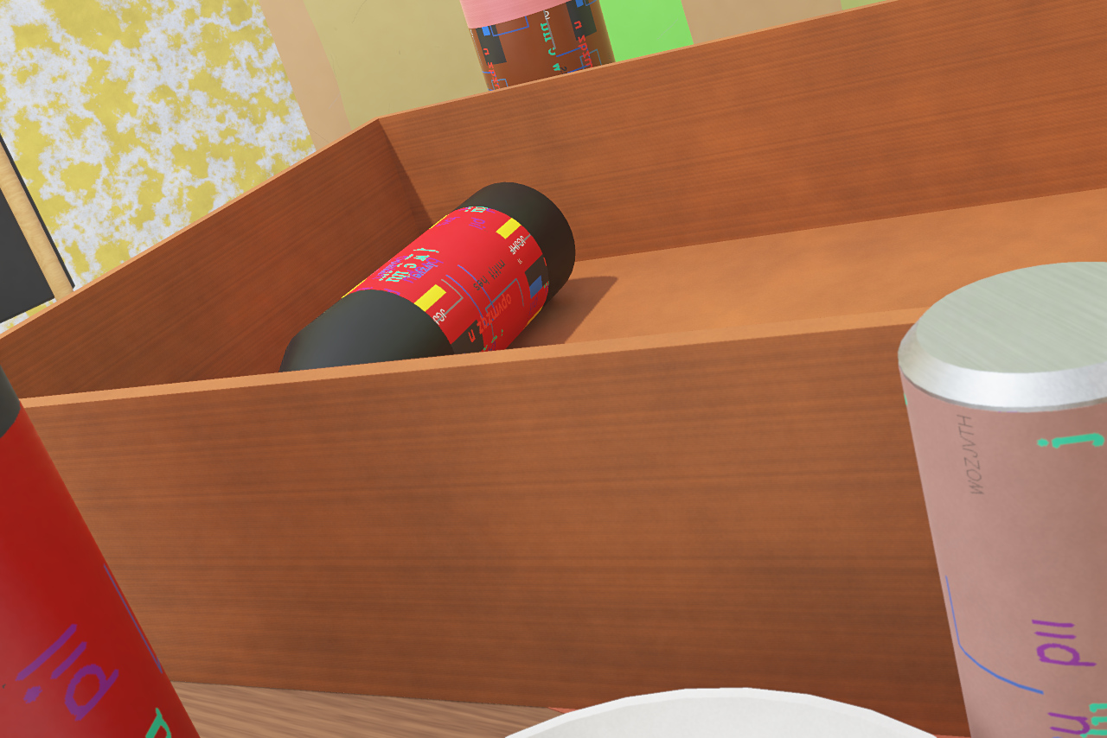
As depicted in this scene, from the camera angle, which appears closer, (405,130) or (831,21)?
(831,21)

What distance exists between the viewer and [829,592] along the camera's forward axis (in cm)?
29.4

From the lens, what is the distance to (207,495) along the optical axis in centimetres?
37.5

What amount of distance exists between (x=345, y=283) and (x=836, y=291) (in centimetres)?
30.0

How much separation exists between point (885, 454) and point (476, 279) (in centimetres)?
33.6

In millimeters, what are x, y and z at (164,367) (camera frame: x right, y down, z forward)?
(-195, -1, 574)

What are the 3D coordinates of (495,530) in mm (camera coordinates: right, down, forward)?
(-17, 46, 330)

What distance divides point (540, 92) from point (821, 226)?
186 mm

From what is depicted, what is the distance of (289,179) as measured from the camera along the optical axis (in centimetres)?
66.8

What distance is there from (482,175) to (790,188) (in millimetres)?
199

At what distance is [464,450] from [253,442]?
7.5cm

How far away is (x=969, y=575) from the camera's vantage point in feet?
0.703

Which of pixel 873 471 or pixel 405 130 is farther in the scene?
pixel 405 130

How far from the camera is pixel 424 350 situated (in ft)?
1.730

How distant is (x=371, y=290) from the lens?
1.790 ft

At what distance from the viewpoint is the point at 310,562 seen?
0.370 m

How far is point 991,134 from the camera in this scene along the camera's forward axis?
0.603 metres

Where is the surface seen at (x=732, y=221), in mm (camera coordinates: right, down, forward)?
(107, -88, 685)

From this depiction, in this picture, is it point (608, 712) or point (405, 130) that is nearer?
point (608, 712)

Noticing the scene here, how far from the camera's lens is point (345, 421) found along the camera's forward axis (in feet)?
1.093

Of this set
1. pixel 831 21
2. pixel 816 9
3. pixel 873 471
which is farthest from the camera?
pixel 816 9

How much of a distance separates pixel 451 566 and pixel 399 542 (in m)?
0.018

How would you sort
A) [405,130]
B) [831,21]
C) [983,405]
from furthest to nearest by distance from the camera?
1. [405,130]
2. [831,21]
3. [983,405]
